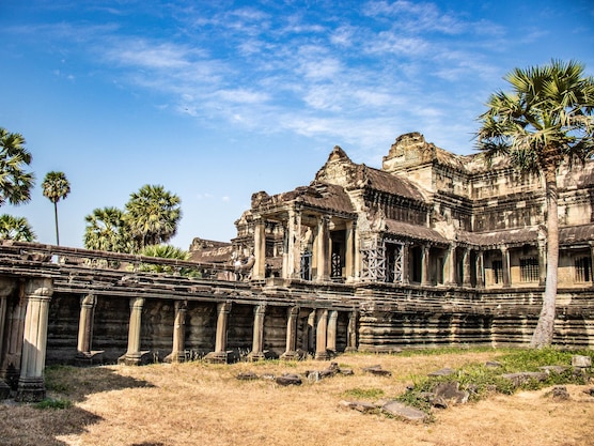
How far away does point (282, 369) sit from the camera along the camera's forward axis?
20.3m

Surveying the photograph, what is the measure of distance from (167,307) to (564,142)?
17948 mm

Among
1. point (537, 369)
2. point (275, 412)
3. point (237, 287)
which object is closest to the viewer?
point (275, 412)

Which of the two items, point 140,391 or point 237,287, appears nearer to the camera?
point 140,391

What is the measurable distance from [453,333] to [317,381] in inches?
616

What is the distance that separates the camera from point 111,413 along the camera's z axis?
12087 mm

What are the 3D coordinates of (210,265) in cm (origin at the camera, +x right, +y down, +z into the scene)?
(-429, 213, 2974)

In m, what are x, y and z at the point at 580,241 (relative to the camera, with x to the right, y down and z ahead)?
(14.98, 0.96, 31.95)

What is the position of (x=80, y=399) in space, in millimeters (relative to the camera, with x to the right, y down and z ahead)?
(-4748, 3869, 13018)

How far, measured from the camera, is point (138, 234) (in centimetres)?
4219

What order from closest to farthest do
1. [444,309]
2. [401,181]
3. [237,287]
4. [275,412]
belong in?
[275,412] < [237,287] < [444,309] < [401,181]

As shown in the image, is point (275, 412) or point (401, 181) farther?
point (401, 181)

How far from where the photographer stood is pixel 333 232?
33.0 m

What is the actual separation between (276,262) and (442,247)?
36.4 ft

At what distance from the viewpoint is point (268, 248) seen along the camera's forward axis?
142 ft

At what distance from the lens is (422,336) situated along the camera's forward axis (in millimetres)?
29668

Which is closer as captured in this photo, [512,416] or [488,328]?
[512,416]

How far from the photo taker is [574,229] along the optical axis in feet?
111

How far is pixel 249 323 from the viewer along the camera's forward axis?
23603 mm

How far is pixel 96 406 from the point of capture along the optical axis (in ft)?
41.0

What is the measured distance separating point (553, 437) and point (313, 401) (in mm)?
5488

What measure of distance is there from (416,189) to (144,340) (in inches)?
847

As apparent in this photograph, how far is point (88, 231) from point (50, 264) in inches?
1187
